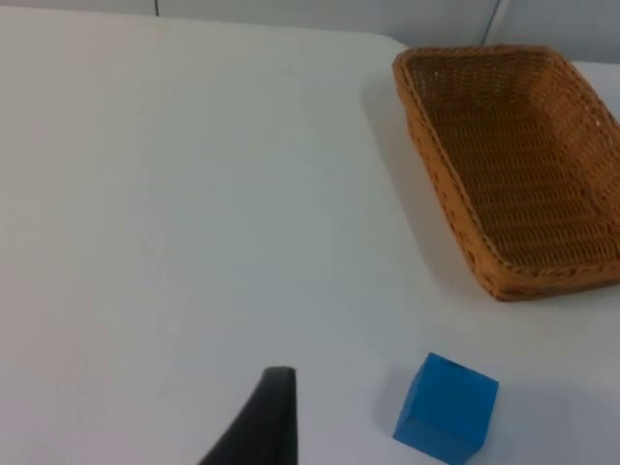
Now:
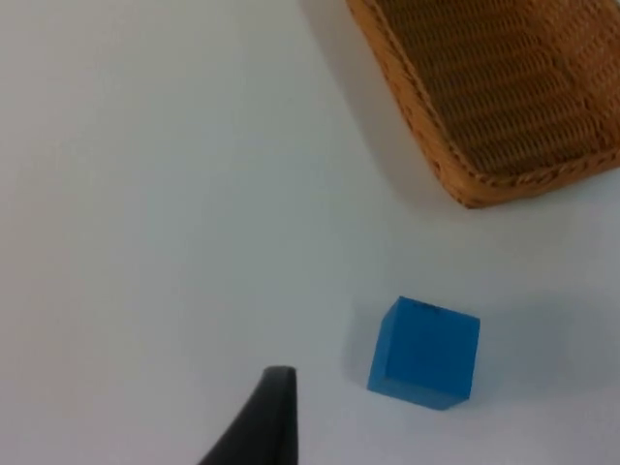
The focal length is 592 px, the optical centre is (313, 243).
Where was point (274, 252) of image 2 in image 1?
[325, 311]
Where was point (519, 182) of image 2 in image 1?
[541, 274]
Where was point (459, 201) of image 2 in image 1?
[491, 293]
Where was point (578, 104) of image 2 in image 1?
[602, 229]
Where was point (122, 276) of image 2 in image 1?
[198, 312]
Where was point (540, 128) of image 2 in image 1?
[566, 244]
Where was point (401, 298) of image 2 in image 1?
[431, 354]
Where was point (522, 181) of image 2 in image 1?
[544, 273]
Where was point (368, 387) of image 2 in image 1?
[393, 436]
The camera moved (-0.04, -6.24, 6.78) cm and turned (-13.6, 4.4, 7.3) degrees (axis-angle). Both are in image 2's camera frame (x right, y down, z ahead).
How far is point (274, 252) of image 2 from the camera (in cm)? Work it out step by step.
Match in image 1: (325, 311)
Lens distortion: small
Corrected for the turn = (325, 311) rotated by (13.6, -4.4, -7.3) degrees = (279, 171)
Shift in y = 171 - 252 = -81 px
Pixels from centre = 171 - 243 = -72 px
Depth = (focal length · move down - pixels from centre · move ahead) / shift = (592 · (-6.24) - (-72) · 6.78) / (-81) = (-3694.08 - (-488.16)) / (-81) = -3205.92 / (-81) = 39.6 cm
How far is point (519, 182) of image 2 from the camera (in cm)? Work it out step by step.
Match in image 1: (541, 274)
Lens distortion: small
Corrected for the turn = (541, 274) rotated by (13.6, -4.4, -7.3) degrees = (487, 107)
Shift in y = 107 - 182 = -75 px
Pixels from centre = 107 - 243 = -136 px
Depth = (focal length · move down - pixels from centre · move ahead) / shift = (592 · (-6.24) - (-136) · 6.78) / (-75) = (-3694.08 - (-922.08)) / (-75) = -2772 / (-75) = 37.0 cm
